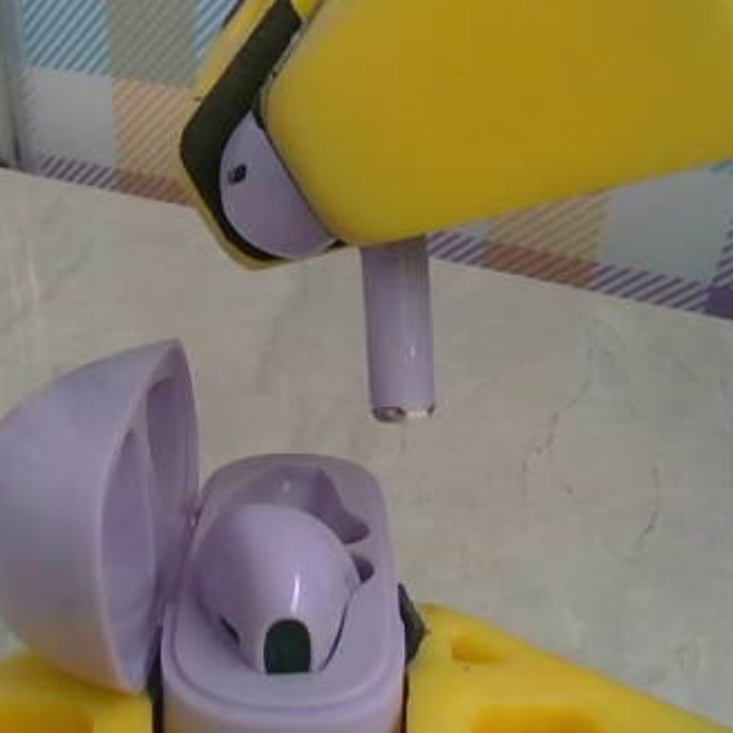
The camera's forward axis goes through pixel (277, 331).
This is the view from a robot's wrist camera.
Determine the vector, in cm, from the camera's origin to the earbud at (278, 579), with components along x right, y up, z forward. Answer: (0.0, -1.9, 6.8)
